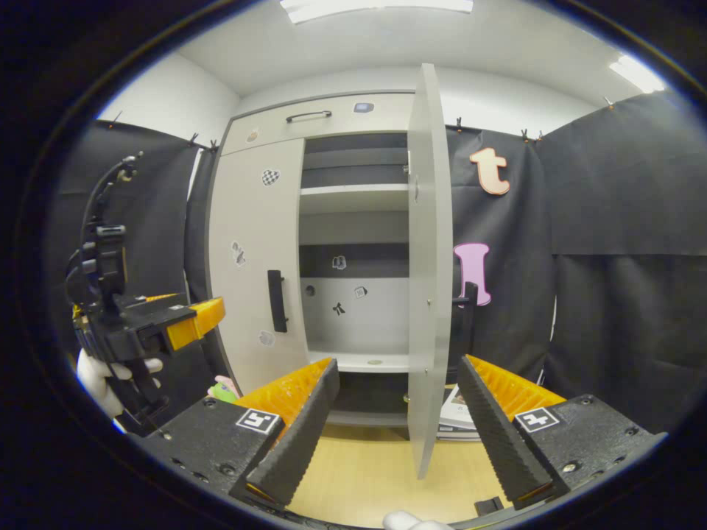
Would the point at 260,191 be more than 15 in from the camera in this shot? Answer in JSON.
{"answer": true}
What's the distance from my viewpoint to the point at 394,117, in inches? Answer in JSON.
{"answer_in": 17.4}
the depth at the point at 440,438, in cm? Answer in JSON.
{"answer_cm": 48.3}
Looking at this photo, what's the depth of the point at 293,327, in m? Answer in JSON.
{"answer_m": 0.505}
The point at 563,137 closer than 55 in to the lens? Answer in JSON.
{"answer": true}
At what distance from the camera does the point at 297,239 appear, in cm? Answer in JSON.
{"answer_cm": 49.1}
